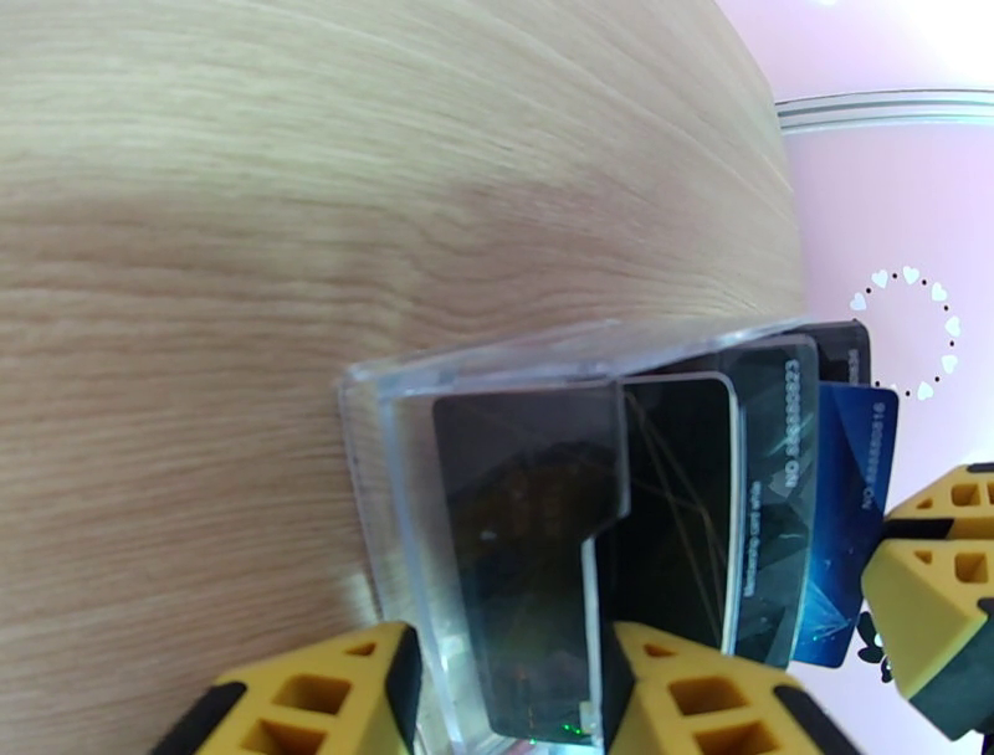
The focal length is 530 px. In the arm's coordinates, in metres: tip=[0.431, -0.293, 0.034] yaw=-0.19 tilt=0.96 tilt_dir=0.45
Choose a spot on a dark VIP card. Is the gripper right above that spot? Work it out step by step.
Dark VIP card: pixel (526, 460)
Going straight down, the gripper lands at: (515, 643)
Error right in the image ≈ -0.006 m (measured parallel to the ground, though from here the point appears right of the landing spot)
Error up in the image ≈ 0.037 m
Image right, in the arm's axes = (cos(yaw), sin(yaw)) = (cos(-0.19), sin(-0.19)) = (0.982, -0.189)
Image up, in the arm's axes = (-sin(yaw), cos(yaw)) = (0.189, 0.982)
Move = error right × image right + error up × image up = -0.006 × (0.982, -0.189) + 0.037 × (0.189, 0.982) = (0.001, 0.037) m
New position = tip + move = (0.431, -0.293) + (0.001, 0.037) = (0.432, -0.256) m
Distance to move = √(0.001² + 0.037²) = 0.037 m
Lined up (within 0.02 m)? 0.037 ≥ 0.02, so no
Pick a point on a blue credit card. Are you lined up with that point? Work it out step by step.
Blue credit card: pixel (857, 415)
Going straight down, the gripper lands at: (515, 643)
Error right in the image ≈ 0.064 m
Error up in the image ≈ 0.042 m
Image right, in the arm's axes = (cos(yaw), sin(yaw)) = (cos(-0.19), sin(-0.19)) = (0.982, -0.189)
Image up, in the arm's axes = (-sin(yaw), cos(yaw)) = (0.189, 0.982)
Move = error right × image right + error up × image up = 0.064 × (0.982, -0.189) + 0.042 × (0.189, 0.982) = (0.071, 0.029) m
New position = tip + move = (0.431, -0.293) + (0.071, 0.029) = (0.502, -0.264) m
Distance to move = √(0.071² + 0.029²) = 0.077 m
Lined up (within 0.02 m)? 0.077 ≥ 0.02, so no
